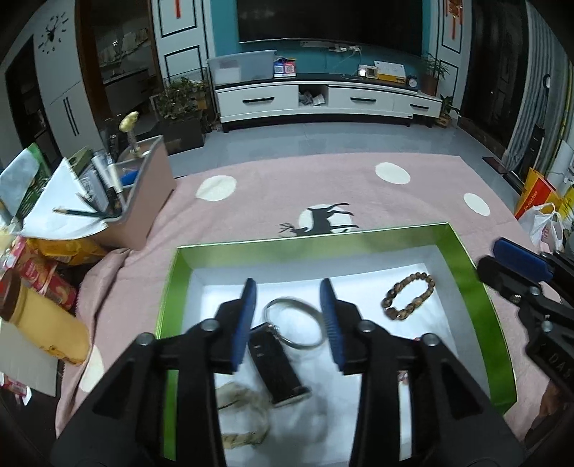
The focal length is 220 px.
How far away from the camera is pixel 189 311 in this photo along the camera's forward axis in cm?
18.6

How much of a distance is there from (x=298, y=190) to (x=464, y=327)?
30.1 centimetres

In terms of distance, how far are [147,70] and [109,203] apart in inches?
150.29

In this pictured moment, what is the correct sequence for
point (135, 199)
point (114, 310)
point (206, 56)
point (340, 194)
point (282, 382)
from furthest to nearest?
point (206, 56), point (340, 194), point (135, 199), point (114, 310), point (282, 382)

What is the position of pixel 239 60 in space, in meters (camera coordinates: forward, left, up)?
(1.201, 0.336, 1.178)

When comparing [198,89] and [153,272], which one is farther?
[198,89]

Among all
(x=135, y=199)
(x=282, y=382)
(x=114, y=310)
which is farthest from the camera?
(x=135, y=199)

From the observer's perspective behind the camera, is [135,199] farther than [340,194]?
No

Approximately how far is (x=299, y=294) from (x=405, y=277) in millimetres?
128

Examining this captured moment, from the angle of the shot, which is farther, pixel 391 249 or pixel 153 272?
pixel 153 272

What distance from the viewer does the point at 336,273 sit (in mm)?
229

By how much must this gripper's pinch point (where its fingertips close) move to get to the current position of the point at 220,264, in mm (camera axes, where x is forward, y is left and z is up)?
(72, 63, 0)

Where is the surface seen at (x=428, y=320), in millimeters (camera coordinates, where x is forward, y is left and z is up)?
(189, -155, -102)

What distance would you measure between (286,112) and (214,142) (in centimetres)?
59.0

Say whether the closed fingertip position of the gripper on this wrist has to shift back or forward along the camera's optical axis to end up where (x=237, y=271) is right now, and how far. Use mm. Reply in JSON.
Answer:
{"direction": "forward", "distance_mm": 82}

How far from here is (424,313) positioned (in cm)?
19.6

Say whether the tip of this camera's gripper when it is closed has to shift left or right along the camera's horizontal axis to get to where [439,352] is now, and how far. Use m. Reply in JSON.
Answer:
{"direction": "right", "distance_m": 0.054}

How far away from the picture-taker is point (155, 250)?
0.273 metres

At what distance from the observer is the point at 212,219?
0.310 metres

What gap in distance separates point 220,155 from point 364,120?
123.9cm

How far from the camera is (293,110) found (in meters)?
1.524

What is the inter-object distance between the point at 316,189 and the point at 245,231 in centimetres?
13.3

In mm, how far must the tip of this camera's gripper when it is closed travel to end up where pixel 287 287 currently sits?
104

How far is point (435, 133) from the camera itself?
1.680 metres

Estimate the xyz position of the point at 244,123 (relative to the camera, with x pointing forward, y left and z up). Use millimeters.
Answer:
(1593, 341, 825)

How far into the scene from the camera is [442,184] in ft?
1.173

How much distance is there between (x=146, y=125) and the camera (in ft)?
7.048
